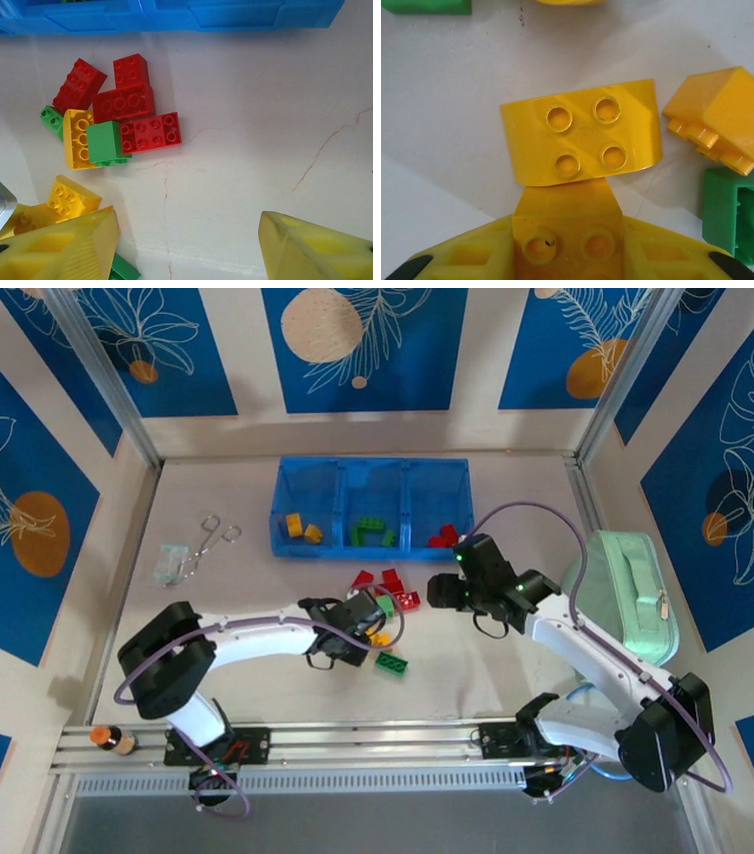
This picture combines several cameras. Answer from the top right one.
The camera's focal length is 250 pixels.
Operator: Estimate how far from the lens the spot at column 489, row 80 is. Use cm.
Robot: ~10.1 cm
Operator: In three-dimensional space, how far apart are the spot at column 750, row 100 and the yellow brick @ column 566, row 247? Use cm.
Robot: ~6.9 cm
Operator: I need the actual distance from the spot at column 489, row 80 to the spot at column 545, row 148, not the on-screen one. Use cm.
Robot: ~4.0 cm
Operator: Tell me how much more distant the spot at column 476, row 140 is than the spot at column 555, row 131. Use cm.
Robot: ~2.1 cm
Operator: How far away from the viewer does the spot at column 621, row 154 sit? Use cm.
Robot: ~8.7 cm
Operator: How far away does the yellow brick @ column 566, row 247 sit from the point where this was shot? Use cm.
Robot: ~7.2 cm
